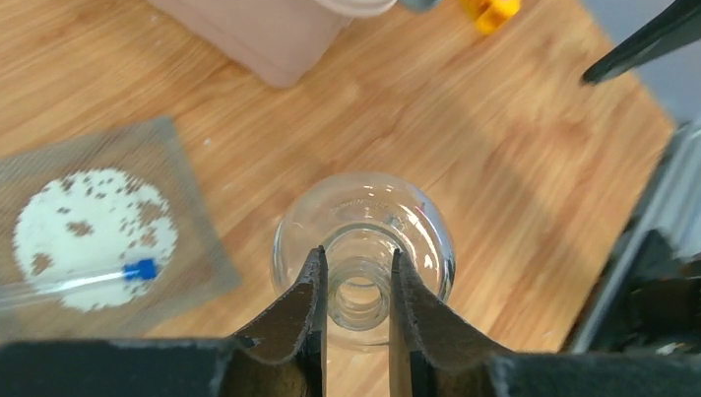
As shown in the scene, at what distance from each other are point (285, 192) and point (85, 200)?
0.405ft

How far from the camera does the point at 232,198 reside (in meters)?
0.30

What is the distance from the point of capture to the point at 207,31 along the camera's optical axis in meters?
0.29

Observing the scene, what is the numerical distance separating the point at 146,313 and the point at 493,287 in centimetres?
26.9

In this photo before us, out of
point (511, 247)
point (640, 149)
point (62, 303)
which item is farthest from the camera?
point (640, 149)

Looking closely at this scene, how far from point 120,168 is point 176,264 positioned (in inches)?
2.73

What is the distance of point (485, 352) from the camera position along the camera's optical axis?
0.225ft

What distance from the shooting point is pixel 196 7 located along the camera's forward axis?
27.3 cm

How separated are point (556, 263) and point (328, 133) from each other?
9.90 inches

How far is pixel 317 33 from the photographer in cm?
24.3

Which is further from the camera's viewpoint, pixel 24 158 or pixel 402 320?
pixel 24 158

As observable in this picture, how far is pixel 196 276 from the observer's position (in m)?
0.28

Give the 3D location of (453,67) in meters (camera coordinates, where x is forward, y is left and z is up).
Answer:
(0.408, -0.099, 0.126)

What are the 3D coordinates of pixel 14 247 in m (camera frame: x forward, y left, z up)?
(0.242, 0.188, -0.028)

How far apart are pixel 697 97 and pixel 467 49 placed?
1.199ft

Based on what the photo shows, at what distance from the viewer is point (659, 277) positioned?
43.5 centimetres

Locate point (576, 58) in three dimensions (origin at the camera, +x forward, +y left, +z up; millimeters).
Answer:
(490, -265, 164)

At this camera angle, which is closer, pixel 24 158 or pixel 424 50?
pixel 24 158

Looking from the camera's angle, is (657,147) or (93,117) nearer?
(93,117)

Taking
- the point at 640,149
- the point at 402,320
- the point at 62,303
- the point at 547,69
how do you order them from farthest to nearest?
1. the point at 640,149
2. the point at 547,69
3. the point at 62,303
4. the point at 402,320

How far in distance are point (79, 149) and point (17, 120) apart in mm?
36

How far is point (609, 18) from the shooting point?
543mm

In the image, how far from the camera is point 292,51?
0.867 feet
